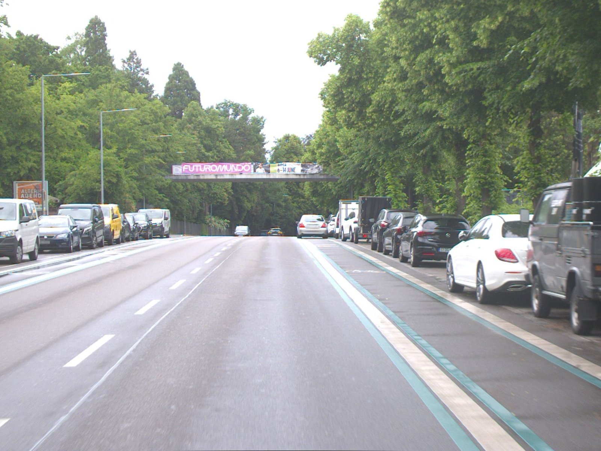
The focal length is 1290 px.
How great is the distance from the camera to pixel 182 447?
8.09 m

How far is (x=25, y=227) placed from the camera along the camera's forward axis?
38.3 m

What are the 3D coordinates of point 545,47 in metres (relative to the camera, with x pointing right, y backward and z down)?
(6.23, -32.83, -4.50)

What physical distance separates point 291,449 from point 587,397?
3.40m

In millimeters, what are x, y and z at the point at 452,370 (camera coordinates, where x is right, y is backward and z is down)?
(1388, -11823, 1313)

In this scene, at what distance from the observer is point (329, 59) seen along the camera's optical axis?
58.2 metres

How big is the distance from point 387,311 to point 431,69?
25.8 meters

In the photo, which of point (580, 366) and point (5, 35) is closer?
point (580, 366)

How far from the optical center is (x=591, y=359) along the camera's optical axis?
13072mm

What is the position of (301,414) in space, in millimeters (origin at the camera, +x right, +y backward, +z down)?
(5, -9289, 1355)

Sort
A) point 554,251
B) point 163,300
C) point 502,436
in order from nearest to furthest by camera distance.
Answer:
point 502,436, point 554,251, point 163,300

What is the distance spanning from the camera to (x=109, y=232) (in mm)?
54841

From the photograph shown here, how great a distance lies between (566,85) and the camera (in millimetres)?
33187

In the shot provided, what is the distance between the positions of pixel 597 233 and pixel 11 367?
7.15 m

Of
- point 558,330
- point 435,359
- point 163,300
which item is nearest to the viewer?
point 435,359

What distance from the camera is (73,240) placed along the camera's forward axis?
49.1m

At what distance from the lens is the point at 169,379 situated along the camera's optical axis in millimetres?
10953

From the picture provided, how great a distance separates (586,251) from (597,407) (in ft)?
20.1

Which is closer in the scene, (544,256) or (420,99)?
(544,256)

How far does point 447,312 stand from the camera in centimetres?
1868

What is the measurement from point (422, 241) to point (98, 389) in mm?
25461

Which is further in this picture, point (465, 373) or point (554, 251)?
point (554, 251)

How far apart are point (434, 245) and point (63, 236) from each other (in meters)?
19.0
